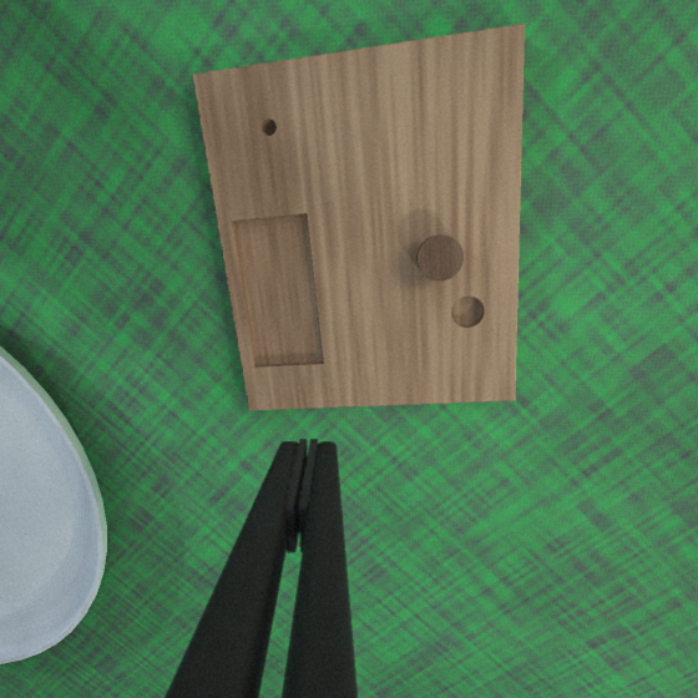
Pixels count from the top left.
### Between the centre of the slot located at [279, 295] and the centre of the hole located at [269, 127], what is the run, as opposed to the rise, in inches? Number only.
2.4

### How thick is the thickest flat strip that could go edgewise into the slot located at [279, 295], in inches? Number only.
1.2

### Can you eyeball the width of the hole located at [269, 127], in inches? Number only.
0.2

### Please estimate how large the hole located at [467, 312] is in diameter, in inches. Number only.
0.5

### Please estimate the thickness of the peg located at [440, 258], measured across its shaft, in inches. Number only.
0.7

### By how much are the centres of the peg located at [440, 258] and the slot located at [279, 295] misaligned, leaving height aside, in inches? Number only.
2.6

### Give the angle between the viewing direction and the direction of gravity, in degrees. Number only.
17

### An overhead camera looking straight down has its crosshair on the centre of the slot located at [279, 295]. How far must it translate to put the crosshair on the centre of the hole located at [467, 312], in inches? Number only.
3.0

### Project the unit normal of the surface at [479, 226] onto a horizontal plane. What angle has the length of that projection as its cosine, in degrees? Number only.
90

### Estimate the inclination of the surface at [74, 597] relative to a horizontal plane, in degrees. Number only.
26

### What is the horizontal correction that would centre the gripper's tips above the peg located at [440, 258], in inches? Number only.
2.3

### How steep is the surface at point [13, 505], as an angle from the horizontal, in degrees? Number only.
0

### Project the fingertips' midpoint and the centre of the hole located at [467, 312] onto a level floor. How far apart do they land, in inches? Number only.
2.2

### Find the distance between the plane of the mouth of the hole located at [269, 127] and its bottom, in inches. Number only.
0.2

